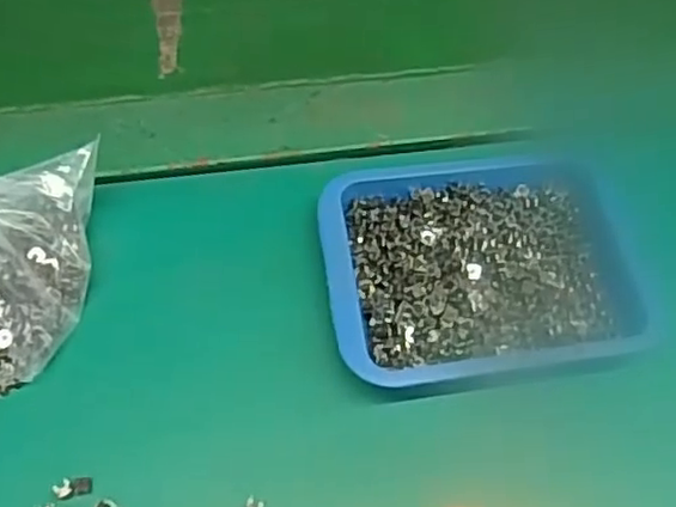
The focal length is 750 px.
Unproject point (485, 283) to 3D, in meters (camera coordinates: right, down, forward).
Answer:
(0.073, 0.015, 0.370)

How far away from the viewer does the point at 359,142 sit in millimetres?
422

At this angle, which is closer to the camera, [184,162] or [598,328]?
[598,328]

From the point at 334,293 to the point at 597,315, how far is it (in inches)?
5.24

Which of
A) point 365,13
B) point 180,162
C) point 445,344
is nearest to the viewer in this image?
point 445,344

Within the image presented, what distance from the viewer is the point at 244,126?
0.427m

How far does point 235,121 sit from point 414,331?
16.3 cm

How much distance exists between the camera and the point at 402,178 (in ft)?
1.308

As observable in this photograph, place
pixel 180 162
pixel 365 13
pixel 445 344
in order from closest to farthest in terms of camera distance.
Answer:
1. pixel 445 344
2. pixel 180 162
3. pixel 365 13

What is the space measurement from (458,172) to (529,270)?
0.067 m

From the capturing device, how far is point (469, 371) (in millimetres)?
341

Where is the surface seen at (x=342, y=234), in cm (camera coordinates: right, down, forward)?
(0.3, -0.9, 37.5)

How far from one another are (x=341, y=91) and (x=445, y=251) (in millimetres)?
134

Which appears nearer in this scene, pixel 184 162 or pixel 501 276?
pixel 501 276

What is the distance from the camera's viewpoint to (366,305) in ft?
1.203

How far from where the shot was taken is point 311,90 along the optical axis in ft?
1.461

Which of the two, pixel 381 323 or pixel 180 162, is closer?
pixel 381 323

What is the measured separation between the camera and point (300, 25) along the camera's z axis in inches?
19.31

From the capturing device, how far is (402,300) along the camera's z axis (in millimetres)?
364

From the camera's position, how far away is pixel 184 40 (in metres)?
0.472

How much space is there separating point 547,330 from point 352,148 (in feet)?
0.477

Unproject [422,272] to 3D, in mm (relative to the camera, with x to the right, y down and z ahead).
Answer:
(42, 9, 368)

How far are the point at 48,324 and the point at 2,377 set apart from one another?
2.9 cm
